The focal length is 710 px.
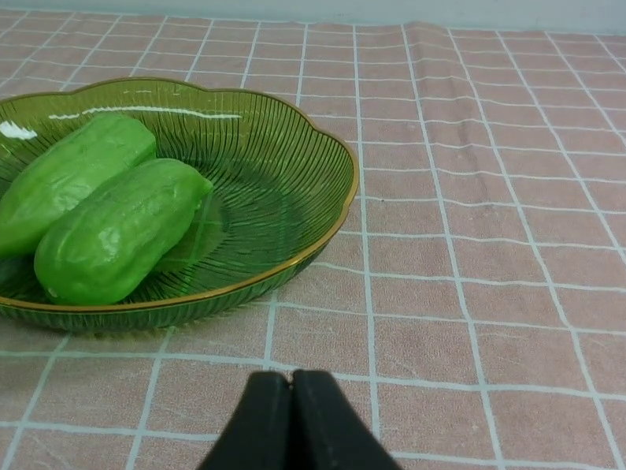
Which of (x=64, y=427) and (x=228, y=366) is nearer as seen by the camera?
(x=64, y=427)

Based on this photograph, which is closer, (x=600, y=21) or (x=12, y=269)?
(x=12, y=269)

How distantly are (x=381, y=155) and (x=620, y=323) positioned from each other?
198 millimetres

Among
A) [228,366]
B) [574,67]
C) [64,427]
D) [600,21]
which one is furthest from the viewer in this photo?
[600,21]

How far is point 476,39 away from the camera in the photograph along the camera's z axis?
705 mm

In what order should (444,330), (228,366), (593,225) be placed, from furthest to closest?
(593,225) → (444,330) → (228,366)

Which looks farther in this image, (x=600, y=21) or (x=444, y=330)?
(x=600, y=21)

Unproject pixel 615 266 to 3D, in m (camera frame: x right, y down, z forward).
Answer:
(0.165, 0.018, 0.404)

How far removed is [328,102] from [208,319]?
0.923 ft

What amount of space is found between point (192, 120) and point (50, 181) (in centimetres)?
13.7

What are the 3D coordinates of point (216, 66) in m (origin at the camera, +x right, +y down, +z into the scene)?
(-0.086, -0.149, 0.628)

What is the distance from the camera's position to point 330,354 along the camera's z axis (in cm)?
32.9

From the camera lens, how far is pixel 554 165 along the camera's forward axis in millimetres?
498

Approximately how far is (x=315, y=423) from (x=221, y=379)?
22.2 centimetres

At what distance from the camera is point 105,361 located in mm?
316

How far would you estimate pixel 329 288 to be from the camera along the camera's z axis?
0.37 m

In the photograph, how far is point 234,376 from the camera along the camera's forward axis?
0.31 m

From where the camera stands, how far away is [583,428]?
0.31m

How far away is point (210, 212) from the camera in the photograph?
16.72 inches

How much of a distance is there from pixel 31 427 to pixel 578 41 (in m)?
0.62

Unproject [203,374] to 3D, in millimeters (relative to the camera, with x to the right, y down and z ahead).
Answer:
(-48, 62, 313)

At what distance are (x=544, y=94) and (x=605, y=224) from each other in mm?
197

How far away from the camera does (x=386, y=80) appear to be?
61.1cm
